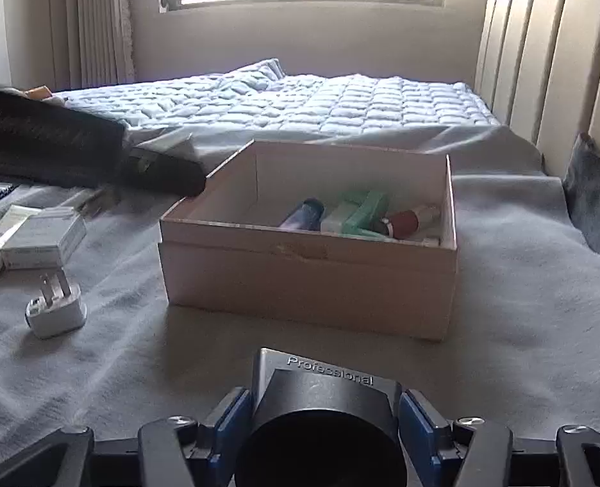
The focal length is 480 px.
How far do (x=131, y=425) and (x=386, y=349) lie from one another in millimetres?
162

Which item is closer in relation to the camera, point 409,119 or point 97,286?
point 97,286

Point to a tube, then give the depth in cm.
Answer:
[0, 241], 41.2 cm

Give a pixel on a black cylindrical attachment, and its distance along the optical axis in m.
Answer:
(324, 449), 0.113 m

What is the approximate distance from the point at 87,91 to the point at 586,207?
1.531 metres

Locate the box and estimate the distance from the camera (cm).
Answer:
[311,270], 29.9 cm

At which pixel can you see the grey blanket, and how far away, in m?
(542,334), 0.295 m

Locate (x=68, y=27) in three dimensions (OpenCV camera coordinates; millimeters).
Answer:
(-1223, -1160, 2139)

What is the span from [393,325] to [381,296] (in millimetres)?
23

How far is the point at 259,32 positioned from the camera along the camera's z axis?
2.167 meters

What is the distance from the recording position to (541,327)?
0.300 metres

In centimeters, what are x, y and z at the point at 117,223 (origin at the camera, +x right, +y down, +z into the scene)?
(-18.7, -2.3, 46.7)

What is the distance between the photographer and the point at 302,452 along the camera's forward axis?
0.113 metres

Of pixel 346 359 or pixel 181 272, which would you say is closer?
pixel 346 359

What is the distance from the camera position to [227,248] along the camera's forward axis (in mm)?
308

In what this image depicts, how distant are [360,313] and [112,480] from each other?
23.6 centimetres

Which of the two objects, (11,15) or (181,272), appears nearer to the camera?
(181,272)

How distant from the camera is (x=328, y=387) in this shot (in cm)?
12.0

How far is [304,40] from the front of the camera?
2.150 m

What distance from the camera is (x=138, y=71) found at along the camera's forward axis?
2326 mm

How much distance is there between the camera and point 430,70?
2.082 meters
